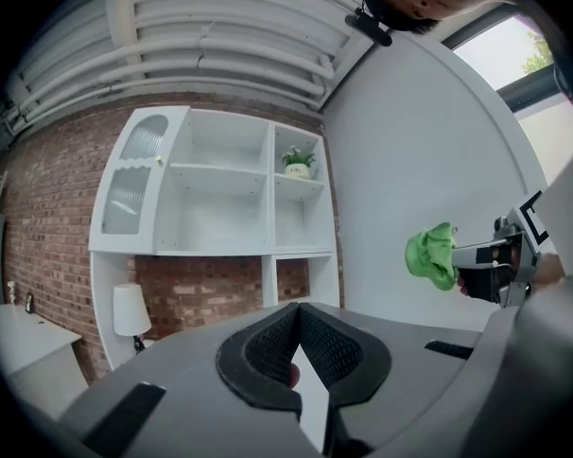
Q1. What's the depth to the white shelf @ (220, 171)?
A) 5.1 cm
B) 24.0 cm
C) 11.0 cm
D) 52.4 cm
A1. D

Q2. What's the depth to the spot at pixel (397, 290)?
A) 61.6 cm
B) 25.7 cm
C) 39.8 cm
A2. A

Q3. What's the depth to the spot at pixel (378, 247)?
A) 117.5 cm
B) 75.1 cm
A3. B

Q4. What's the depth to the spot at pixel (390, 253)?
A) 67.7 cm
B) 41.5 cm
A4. A

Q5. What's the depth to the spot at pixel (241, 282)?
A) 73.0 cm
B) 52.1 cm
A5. A

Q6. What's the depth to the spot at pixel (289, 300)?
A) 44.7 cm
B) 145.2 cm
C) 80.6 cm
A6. C

